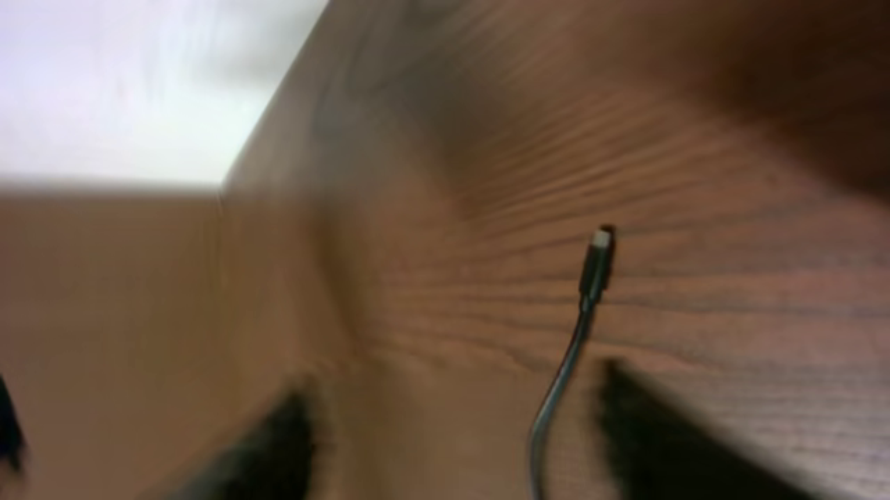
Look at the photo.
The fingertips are 12 cm off the table.
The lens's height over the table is 18 cm.
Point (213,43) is 9 cm above the table.
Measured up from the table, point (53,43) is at 22 cm.
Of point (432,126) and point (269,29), point (432,126) is lower.
